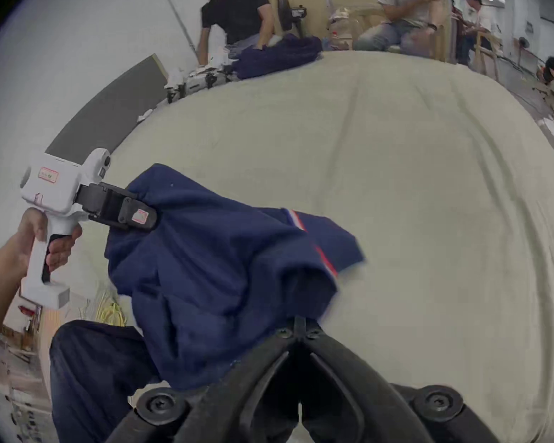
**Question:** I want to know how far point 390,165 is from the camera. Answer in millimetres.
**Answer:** 252 mm

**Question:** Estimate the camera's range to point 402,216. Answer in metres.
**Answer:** 0.209 m

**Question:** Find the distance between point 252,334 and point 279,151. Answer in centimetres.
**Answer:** 28.3 cm

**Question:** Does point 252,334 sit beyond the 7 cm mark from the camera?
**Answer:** yes

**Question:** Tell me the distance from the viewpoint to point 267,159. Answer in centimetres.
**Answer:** 33.5 cm

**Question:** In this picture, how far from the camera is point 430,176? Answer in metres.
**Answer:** 0.223 m

